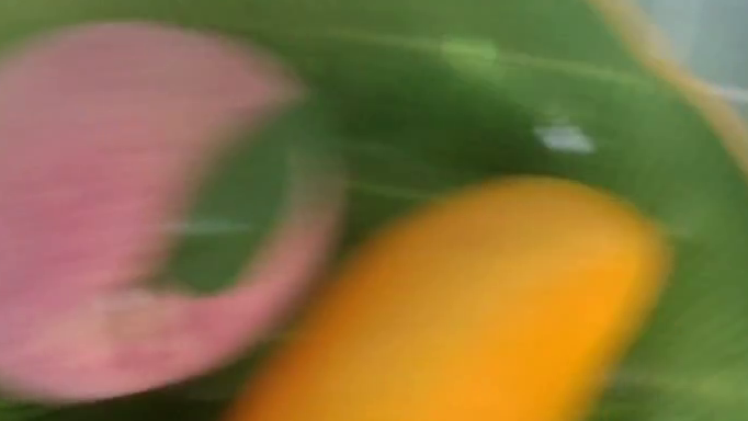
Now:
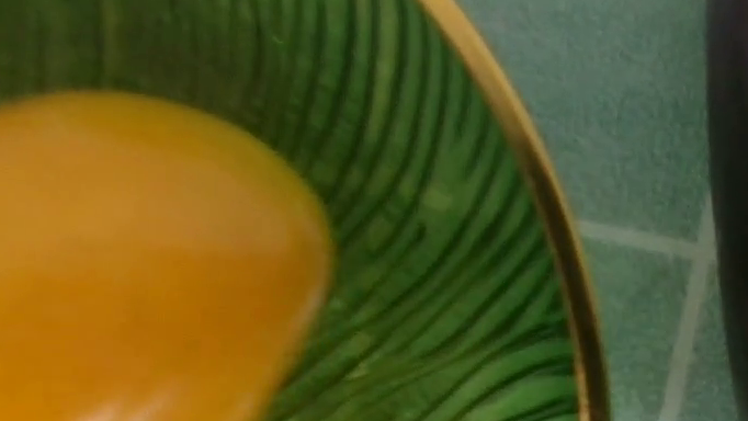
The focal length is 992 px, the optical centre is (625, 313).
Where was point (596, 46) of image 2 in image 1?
out of view
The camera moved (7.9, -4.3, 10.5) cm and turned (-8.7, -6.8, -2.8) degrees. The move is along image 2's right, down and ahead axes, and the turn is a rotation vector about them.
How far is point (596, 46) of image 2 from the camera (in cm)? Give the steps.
Same point in image 1: out of view, so can't triangulate
Depth ~ 14.6 cm
